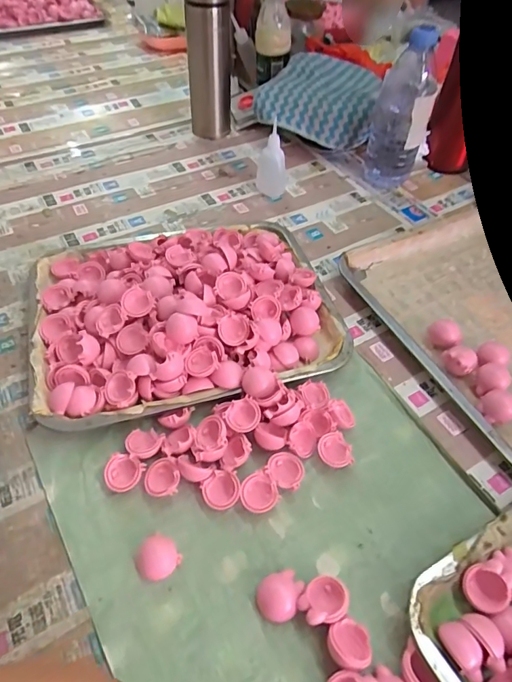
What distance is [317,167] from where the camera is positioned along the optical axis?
697 mm

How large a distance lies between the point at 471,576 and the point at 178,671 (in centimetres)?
20.5

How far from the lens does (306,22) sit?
0.785 metres

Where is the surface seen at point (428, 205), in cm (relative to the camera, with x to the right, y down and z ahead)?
(24.6, -19.3, 64.0)

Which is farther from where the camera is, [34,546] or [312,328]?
[312,328]

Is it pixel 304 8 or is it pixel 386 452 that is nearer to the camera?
pixel 386 452

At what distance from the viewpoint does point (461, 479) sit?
375mm

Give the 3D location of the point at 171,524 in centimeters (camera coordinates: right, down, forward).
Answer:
(-6.5, 14.1, 34.5)

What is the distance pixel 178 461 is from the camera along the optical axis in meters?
0.358

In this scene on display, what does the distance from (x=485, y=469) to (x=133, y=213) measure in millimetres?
507

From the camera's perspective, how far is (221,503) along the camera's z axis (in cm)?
34.8

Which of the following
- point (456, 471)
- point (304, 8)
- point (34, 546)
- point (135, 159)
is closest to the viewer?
point (34, 546)

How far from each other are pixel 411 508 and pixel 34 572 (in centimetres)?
28.7

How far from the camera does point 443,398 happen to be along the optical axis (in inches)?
16.98

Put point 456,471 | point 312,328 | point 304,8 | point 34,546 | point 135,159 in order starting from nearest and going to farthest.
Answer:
point 34,546 → point 456,471 → point 312,328 → point 135,159 → point 304,8

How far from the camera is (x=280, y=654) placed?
0.294m

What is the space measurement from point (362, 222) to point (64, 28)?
0.952 metres

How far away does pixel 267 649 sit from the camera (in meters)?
0.296

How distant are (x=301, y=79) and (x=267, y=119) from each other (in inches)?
3.22

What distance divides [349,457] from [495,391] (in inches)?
6.00

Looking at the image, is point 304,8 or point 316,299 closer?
point 316,299

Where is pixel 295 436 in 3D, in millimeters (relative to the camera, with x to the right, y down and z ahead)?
(34, 82, 384)

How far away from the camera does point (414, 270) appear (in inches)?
21.36
